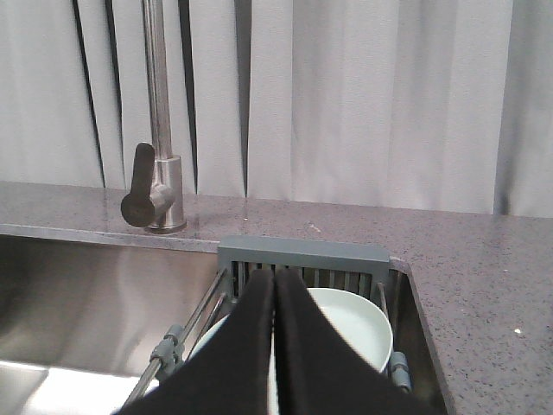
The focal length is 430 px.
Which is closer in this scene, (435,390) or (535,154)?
(435,390)

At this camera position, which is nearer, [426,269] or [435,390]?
[435,390]

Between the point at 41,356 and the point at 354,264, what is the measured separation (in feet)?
1.364

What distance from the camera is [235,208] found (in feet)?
2.093

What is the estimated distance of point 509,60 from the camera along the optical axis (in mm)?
578

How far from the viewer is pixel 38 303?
0.551 m

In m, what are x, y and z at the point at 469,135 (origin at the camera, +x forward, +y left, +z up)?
(0.595, -0.264, 0.082)

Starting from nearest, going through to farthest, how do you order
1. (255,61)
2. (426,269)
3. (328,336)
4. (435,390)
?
(328,336)
(435,390)
(426,269)
(255,61)

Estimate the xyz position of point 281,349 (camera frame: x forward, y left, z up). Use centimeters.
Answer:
(8.8, 0.0, -3.2)

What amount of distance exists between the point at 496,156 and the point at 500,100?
7.8cm

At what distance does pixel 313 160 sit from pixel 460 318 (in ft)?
1.123

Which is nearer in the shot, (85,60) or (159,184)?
(159,184)

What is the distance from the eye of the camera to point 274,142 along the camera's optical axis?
0.632 meters

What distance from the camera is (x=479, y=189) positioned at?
62.0cm

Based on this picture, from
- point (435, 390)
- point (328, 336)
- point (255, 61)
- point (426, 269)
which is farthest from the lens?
point (255, 61)

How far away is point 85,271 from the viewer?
55.7 cm

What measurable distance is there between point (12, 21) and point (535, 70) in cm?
77.5

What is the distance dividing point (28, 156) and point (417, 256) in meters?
0.670

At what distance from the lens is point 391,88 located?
23.03 inches

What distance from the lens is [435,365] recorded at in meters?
0.287

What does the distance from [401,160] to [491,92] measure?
146 mm

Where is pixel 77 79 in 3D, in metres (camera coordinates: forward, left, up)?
(0.685, 0.325, 0.186)

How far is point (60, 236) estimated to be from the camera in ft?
1.764
